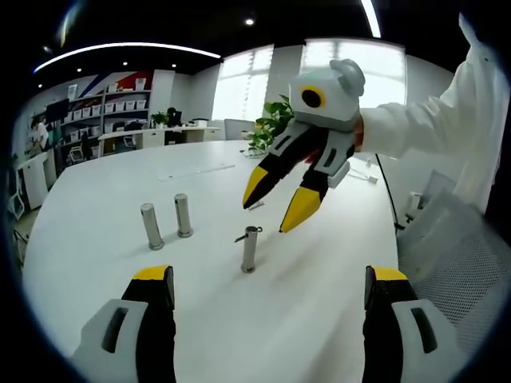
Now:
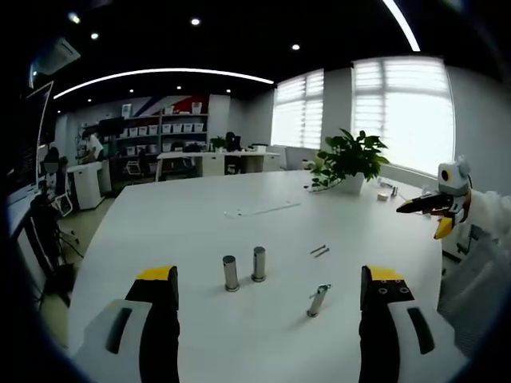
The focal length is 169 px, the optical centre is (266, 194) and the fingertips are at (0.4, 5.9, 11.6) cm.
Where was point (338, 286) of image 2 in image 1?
[275, 239]
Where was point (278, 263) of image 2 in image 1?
[207, 218]
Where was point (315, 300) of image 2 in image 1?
[246, 249]
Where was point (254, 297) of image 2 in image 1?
[180, 253]
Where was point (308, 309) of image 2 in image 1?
[242, 263]
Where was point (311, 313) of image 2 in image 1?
[247, 269]
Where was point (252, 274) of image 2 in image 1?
[178, 229]
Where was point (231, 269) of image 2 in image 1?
[152, 223]
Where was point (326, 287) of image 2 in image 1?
[257, 230]
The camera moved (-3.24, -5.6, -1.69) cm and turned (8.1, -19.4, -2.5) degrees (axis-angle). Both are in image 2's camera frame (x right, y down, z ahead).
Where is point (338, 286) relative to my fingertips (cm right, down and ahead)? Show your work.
In image 1: (275, 239)
Lens distortion: too large to triangulate
Estimated depth ≈ 25.5 cm
Right of the camera ≈ 13.1 cm
Down from the camera ≈ 16.8 cm
From the fingertips = (right, down, depth) - fingertips = (13.1, 16.8, 25.5) - (0.4, 5.9, 11.6) = (12.7, 10.9, 13.9) cm
Between the fingers? no
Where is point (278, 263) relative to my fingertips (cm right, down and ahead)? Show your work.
In image 1: (207, 218)
Lens distortion: too large to triangulate
Estimated depth ≈ 32.3 cm
Right of the camera ≈ 2.4 cm
Down from the camera ≈ 14.0 cm
From the fingertips = (right, down, depth) - fingertips = (2.4, 14.0, 32.3) - (0.4, 5.9, 11.6) = (2.0, 8.1, 20.7) cm
Between the fingers? no
